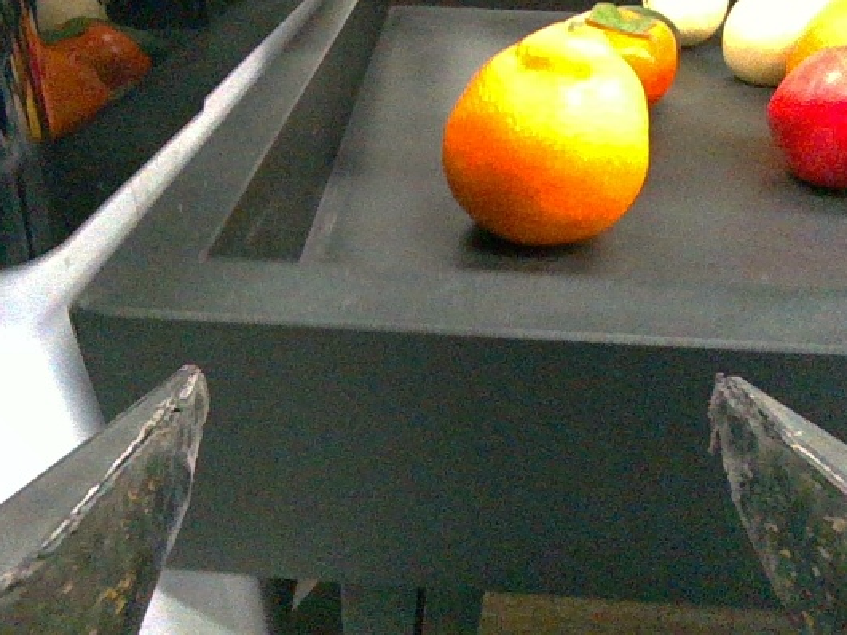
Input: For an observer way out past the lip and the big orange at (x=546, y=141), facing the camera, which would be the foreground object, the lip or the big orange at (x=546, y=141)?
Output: the big orange
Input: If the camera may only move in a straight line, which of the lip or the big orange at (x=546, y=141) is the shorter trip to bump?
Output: the lip
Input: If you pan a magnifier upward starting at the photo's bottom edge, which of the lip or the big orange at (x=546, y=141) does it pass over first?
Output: the lip
